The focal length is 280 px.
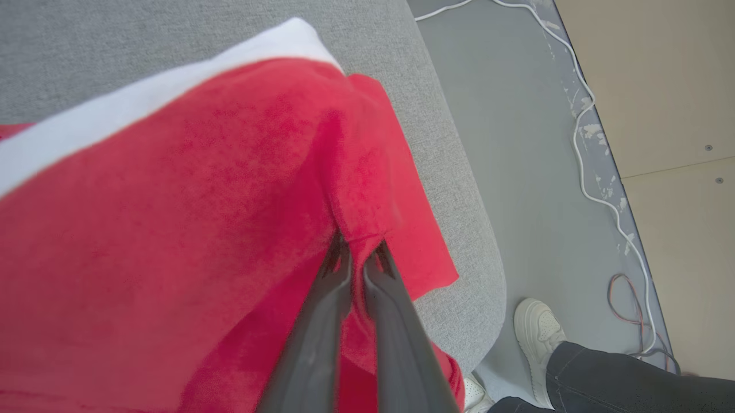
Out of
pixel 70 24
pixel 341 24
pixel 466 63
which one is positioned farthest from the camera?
pixel 466 63

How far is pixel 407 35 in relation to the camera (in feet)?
0.80

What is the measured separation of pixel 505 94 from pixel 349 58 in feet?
2.29

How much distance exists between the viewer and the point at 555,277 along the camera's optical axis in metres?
0.73

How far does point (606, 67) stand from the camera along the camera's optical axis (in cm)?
76.6

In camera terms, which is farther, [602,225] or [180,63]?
[602,225]

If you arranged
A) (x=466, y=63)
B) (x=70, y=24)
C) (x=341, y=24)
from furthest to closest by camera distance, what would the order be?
1. (x=466, y=63)
2. (x=341, y=24)
3. (x=70, y=24)

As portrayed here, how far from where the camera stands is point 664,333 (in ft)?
2.67

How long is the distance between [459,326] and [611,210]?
86.0 cm

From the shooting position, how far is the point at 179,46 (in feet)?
0.55

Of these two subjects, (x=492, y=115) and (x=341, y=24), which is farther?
(x=492, y=115)

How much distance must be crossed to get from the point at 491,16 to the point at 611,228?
0.69 meters

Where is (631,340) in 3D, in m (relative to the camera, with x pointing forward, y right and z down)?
(0.795, 0.780, 0.400)

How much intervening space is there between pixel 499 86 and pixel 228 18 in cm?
75.8

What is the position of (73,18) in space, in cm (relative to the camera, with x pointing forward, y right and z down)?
(14.8, -16.7, -10.6)

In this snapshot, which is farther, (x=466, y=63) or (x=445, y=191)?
(x=466, y=63)

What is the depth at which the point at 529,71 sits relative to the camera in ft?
2.60

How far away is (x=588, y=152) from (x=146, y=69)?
0.99 metres

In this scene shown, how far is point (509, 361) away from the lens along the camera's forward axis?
0.65m

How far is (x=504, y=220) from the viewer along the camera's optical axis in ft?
2.28

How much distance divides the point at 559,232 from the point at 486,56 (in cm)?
51.5

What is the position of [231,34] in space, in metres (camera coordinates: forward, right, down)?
(0.181, -0.088, -0.111)

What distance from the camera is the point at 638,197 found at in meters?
0.79
